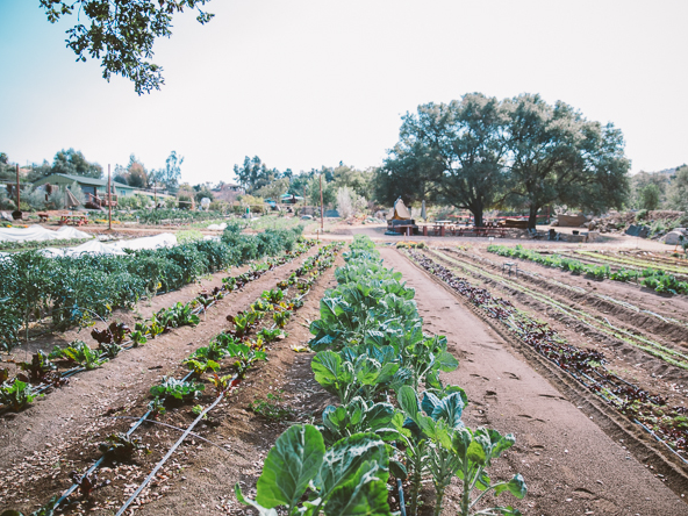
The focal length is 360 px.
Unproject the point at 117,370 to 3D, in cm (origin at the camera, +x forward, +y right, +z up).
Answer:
(508, -303, -152)

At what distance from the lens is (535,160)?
109 ft

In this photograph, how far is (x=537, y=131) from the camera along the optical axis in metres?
31.7

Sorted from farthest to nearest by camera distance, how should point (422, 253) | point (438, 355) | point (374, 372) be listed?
point (422, 253), point (438, 355), point (374, 372)

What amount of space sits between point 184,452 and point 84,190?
64237mm

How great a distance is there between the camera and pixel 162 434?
3375 millimetres

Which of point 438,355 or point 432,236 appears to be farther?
point 432,236

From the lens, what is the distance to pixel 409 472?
2.99m

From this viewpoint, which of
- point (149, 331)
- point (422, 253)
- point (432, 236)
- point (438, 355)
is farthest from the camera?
point (432, 236)

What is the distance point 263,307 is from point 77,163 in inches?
3096

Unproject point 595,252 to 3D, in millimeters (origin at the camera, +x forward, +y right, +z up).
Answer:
(20779, 15027, 305)

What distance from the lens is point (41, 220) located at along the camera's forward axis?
95.2 feet

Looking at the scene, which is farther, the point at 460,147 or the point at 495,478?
the point at 460,147

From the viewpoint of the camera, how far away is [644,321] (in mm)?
7315

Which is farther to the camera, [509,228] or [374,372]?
[509,228]

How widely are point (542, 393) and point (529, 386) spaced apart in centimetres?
21

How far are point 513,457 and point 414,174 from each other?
32.7 meters

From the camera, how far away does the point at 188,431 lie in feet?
10.9

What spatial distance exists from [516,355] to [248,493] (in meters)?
4.72

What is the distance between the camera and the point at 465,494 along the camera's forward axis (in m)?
1.85

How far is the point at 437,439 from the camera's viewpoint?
1.99 m

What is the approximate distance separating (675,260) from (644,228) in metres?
21.0

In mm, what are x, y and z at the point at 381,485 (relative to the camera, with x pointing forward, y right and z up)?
(1165, 126, -740)
